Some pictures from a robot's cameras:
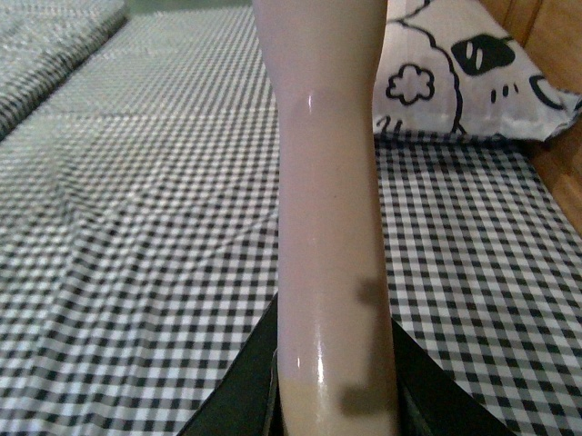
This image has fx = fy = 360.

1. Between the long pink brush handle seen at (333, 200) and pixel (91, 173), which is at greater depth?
Pixel (91, 173)
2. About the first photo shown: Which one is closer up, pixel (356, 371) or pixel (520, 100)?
Pixel (356, 371)
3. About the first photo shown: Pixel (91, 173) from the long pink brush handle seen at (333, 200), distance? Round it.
69 centimetres
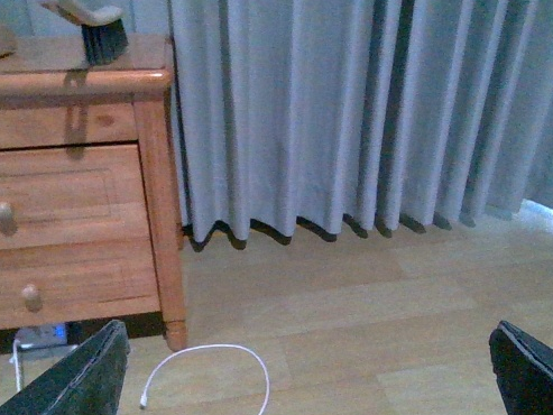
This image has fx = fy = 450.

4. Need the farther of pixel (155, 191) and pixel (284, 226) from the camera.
Pixel (284, 226)
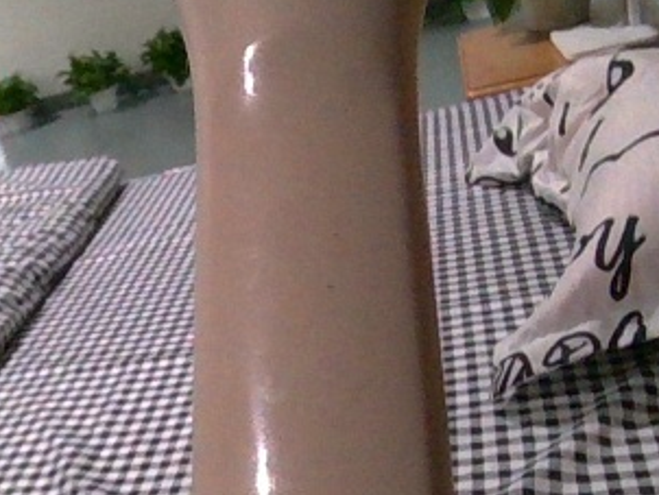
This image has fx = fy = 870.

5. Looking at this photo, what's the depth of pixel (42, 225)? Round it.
143 centimetres
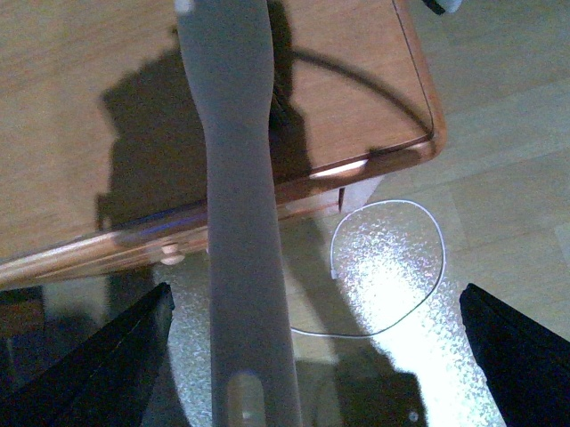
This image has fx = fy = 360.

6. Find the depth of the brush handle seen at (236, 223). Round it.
11 centimetres
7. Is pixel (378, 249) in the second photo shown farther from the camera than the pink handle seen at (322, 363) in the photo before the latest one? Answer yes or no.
Yes
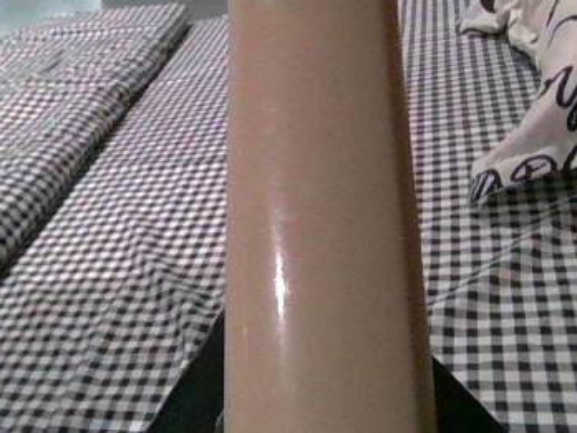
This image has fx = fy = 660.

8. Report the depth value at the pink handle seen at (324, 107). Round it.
8 centimetres
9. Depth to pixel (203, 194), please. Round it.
96 centimetres
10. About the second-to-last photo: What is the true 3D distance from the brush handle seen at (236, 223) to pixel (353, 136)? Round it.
10 centimetres
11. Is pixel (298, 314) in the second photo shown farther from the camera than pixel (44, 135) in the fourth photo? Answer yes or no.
Yes
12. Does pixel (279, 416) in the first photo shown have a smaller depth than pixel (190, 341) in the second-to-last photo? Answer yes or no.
Yes
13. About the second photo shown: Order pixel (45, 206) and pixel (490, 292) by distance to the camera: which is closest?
Pixel (45, 206)
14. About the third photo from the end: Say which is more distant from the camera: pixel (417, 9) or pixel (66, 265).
Pixel (66, 265)
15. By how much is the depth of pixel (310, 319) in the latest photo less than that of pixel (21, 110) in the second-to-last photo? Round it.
14 centimetres
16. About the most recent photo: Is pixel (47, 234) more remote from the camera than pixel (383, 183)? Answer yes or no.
Yes
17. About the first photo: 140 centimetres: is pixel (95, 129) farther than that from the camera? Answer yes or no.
No
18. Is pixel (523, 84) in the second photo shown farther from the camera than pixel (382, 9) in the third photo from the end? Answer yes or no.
Yes
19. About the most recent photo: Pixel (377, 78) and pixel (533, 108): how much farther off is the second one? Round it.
65 centimetres
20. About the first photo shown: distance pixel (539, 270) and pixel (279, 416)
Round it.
47 centimetres
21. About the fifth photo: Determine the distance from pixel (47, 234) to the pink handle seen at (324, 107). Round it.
96 centimetres
